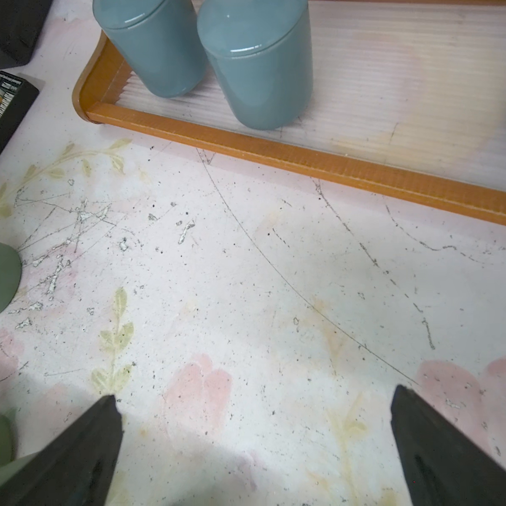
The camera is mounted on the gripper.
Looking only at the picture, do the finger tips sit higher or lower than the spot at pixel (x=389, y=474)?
Higher.
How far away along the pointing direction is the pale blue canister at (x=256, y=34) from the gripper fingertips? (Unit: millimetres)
Around 144mm.
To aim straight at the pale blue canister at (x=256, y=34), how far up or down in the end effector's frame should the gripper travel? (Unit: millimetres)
119mm up.
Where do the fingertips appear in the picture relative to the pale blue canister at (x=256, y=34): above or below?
Below.
